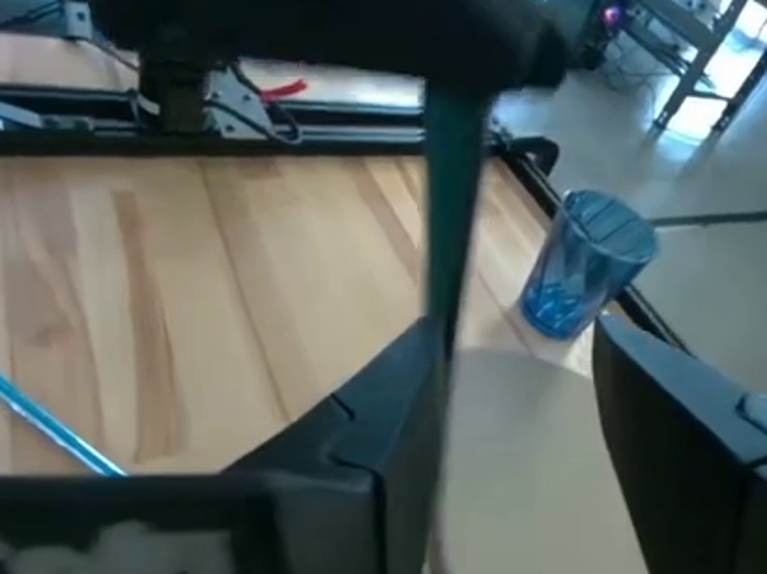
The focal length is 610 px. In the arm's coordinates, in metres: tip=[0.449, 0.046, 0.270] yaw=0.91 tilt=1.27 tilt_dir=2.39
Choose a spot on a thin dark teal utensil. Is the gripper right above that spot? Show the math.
Thin dark teal utensil: at (446, 193)
Spot straight below the gripper: below the picture
Offset right in the picture ~ -0.022 m
Offset up in the picture ~ 0.015 m
Picture right, in the arm's axes = (cos(yaw), sin(yaw)) = (cos(0.91), sin(0.91)) = (0.614, 0.790)
Picture up, in the arm's axes = (-sin(yaw), cos(yaw)) = (-0.790, 0.614)
Move = offset right * picture right + offset up * picture up = -0.022 * (0.614, 0.790) + 0.015 * (-0.790, 0.614) = (-0.025, -0.008) m
Goal = tip + move = (0.449, 0.046) + (-0.025, -0.008) = (0.424, 0.038) m
Length of the move = sqrt((-0.025)**2 + (-0.008)**2) = 0.026 m
Lined up (within 0.02 m)? 0.026 >= 0.02, so no
